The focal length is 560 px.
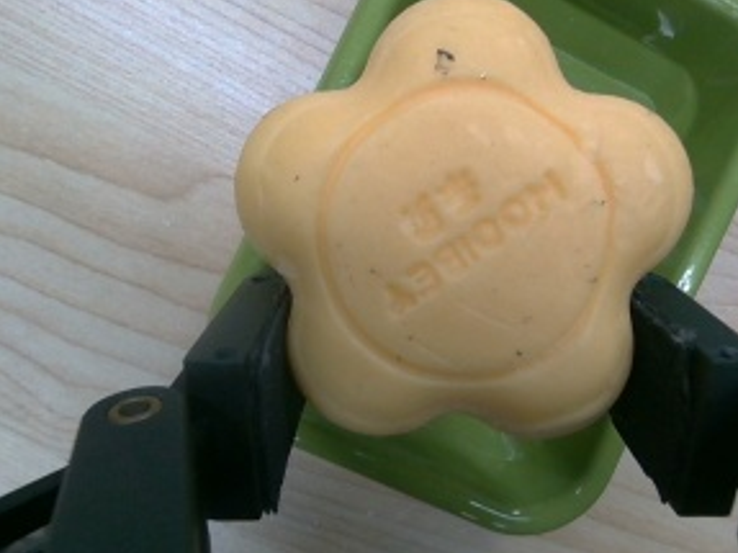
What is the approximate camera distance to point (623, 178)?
70 millimetres

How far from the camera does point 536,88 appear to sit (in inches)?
2.74

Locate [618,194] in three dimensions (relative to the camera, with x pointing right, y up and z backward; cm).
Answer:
(3.2, 1.1, -7.0)

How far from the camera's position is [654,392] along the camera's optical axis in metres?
0.076

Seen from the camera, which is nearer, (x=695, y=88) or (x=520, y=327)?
(x=520, y=327)

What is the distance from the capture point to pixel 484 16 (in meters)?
0.071

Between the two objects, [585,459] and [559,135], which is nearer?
[559,135]

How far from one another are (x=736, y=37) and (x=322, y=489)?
0.499 ft

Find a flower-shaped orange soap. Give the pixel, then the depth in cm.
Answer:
[466,212], 7.0 cm

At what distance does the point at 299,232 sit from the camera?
2.95 inches

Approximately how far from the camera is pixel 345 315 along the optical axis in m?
0.076

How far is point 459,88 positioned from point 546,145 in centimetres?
1.3

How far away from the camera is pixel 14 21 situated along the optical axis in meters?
0.151

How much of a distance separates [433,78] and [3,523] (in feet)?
0.236

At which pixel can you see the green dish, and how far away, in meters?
(734, 96), 0.124 meters

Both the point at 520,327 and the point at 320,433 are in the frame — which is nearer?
the point at 520,327

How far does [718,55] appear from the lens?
0.127 m

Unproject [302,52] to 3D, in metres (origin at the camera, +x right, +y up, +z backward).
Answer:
(-0.017, 0.059, -0.151)

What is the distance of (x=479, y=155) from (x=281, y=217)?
27 mm
